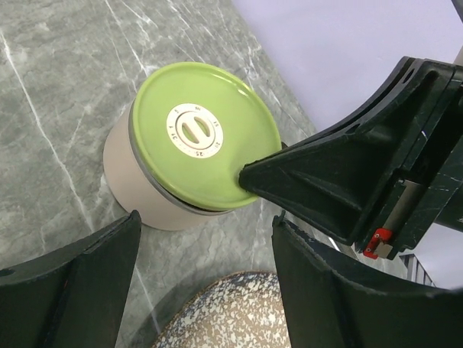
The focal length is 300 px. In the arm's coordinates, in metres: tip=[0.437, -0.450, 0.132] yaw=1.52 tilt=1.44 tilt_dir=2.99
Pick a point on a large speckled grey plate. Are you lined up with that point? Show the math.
Large speckled grey plate: pixel (232, 324)
Going straight down, the gripper lands at: (120, 264)
Error right in the image ≈ 0.104 m
Error up in the image ≈ -0.035 m
Image right, in the arm's axes = (cos(yaw), sin(yaw)) = (cos(1.52), sin(1.52)) = (0.051, 0.999)
Image up, in the arm's axes = (-sin(yaw), cos(yaw)) = (-0.999, 0.051)
Move = error right * image right + error up * image up = 0.104 * (0.051, 0.999) + (-0.035) * (-0.999, 0.051) = (0.040, 0.102) m
Target = tip + move = (0.437, -0.450) + (0.040, 0.102) = (0.477, -0.348) m
Distance to move = sqrt(0.040^2 + 0.102^2) = 0.110 m
Lined up (within 0.02 m)? 0.110 >= 0.02, so no
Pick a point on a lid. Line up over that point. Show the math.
Lid: pixel (202, 125)
Going straight down, the gripper lands at: (120, 264)
Error right in the image ≈ 0.012 m
Error up in the image ≈ 0.086 m
Image right, in the arm's axes = (cos(yaw), sin(yaw)) = (cos(1.52), sin(1.52)) = (0.051, 0.999)
Image up, in the arm's axes = (-sin(yaw), cos(yaw)) = (-0.999, 0.051)
Move = error right * image right + error up * image up = 0.012 * (0.051, 0.999) + 0.086 * (-0.999, 0.051) = (-0.085, 0.016) m
Target = tip + move = (0.437, -0.450) + (-0.085, 0.016) = (0.352, -0.434) m
Distance to move = sqrt((-0.085)^2 + 0.016^2) = 0.086 m
Lined up before the move (within 0.02 m)? 0.086 >= 0.02, so no
